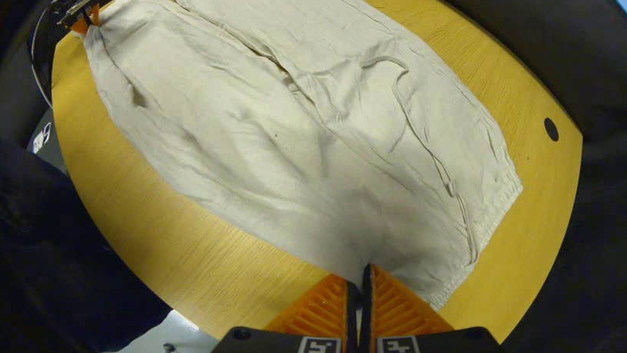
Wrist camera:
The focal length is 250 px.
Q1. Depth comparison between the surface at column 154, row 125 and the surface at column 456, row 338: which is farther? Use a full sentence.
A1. Ranking the surface at column 154, row 125 and the surface at column 456, row 338 by depth, the farther comes out as the surface at column 154, row 125.

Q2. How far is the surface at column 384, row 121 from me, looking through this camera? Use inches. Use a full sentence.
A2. The range from the camera to the surface at column 384, row 121 is 10.4 in.

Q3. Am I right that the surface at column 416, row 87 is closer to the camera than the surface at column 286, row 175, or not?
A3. no

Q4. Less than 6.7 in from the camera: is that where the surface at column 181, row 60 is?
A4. no

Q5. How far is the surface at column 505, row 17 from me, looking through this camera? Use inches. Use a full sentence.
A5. The surface at column 505, row 17 is at a depth of 10.4 in.

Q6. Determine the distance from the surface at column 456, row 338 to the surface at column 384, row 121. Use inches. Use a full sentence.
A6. A string stretched from the surface at column 456, row 338 to the surface at column 384, row 121 would measure 9.8 in.

